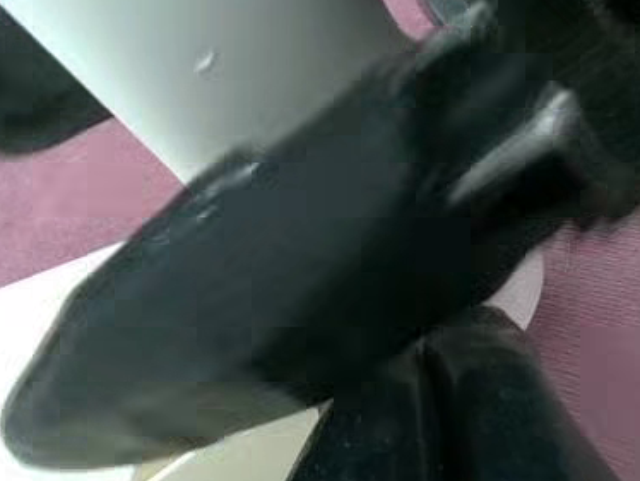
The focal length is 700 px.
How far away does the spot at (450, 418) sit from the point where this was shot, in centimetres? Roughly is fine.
Approximately 6 cm.
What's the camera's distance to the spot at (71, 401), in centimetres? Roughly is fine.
Approximately 7 cm.
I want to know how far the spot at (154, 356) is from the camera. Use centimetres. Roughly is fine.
Approximately 7 cm.
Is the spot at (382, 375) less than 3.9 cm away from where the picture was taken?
Nope.
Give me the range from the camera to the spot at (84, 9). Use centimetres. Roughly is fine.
Approximately 9 cm.
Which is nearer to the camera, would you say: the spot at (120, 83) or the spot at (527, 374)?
The spot at (527, 374).
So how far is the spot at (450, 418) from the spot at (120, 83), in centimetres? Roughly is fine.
Approximately 6 cm.
